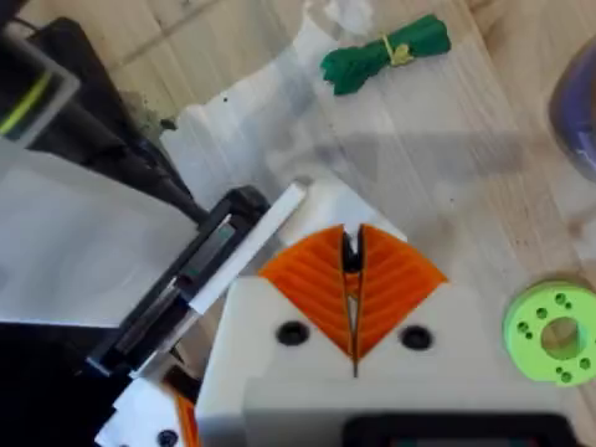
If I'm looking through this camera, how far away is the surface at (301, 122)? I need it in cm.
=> 38.1 cm
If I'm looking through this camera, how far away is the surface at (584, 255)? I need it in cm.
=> 36.2 cm
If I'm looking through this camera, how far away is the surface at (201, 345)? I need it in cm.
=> 43.0 cm
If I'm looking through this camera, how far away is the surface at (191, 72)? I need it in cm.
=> 38.9 cm
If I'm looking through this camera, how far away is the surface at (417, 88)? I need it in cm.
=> 36.1 cm
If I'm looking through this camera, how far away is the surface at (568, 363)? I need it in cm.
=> 36.0 cm
